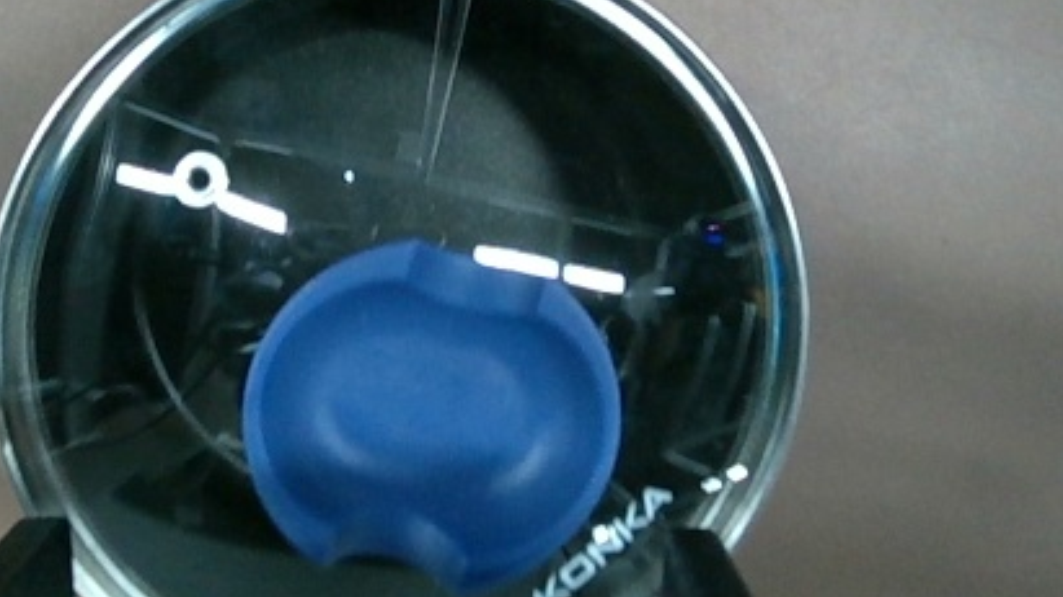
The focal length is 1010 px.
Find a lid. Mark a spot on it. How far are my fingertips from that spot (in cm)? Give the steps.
Where the fingertips would meet: at (369, 583), depth: about 16.4 cm
Lid: at (565, 226), depth: about 24.6 cm
Forward = object depth - fingertip depth = 24.6 - 16.4 = 8.2 cm
Right of the fingertips: about 4.3 cm
Down from the fingertips: about -5.7 cm
Total distance = sqrt(forward^2 + right^2 + down^2) = sqrt(8.2^2 + 4.3^2 + (-5.7)^2) = 10.9 cm
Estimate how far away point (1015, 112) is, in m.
0.299
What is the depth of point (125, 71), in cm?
20.0
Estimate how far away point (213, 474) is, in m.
0.228
